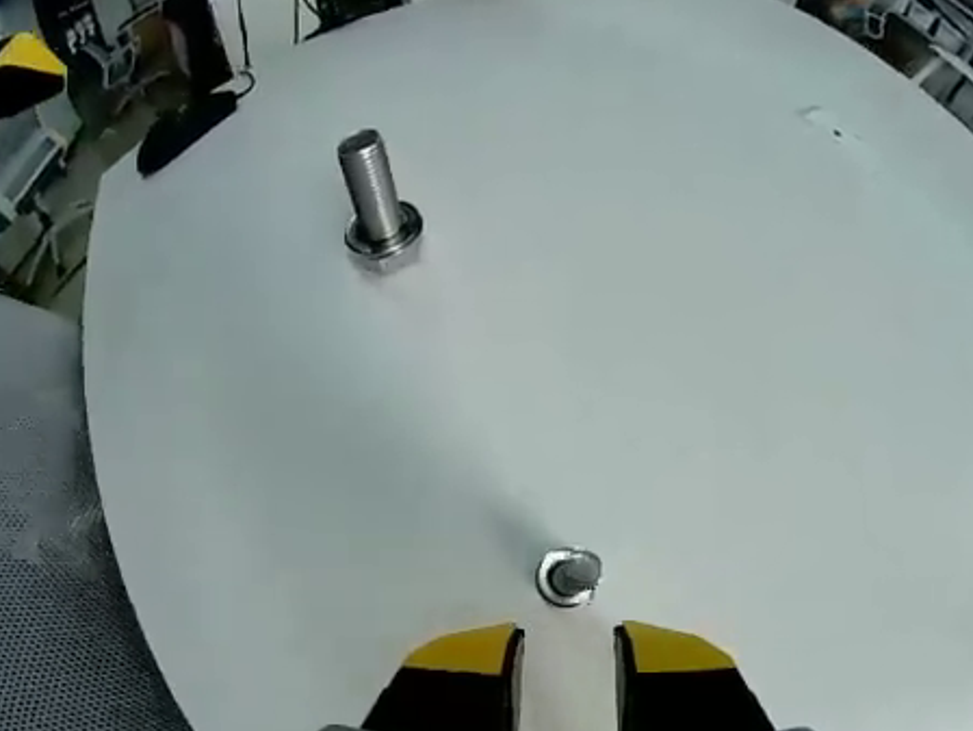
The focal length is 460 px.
**Give me the range from the camera to the round white table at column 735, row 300.
Options: 0.355 m | 0.206 m | 0.611 m**
0.206 m

**Give me the range from the camera to the short upright threaded steel stud.
Options: 0.153 m | 0.406 m | 0.249 m**
0.153 m

**will need to grip the short upright threaded steel stud, how wide is it
Options: 0.023 m | 0.041 m | 0.138 m | 0.075 m**
0.023 m

